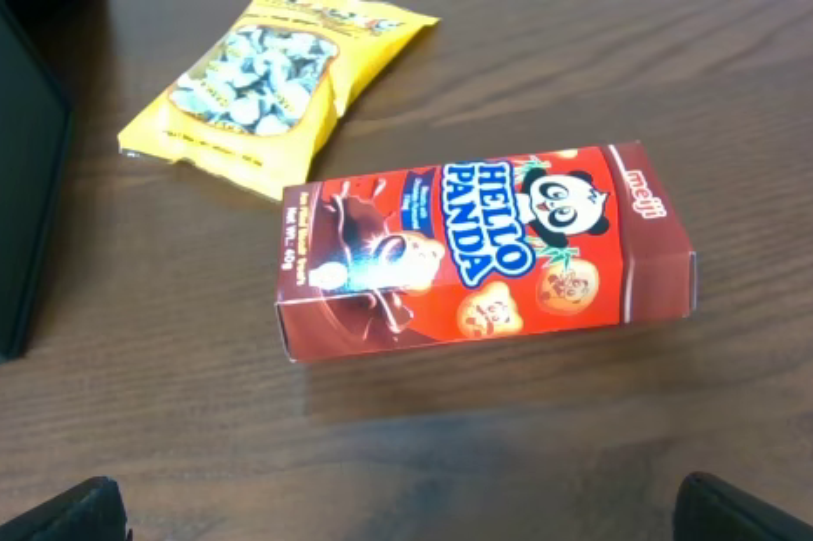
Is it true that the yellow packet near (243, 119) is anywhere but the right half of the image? yes
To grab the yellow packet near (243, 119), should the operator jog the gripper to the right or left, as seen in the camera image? left
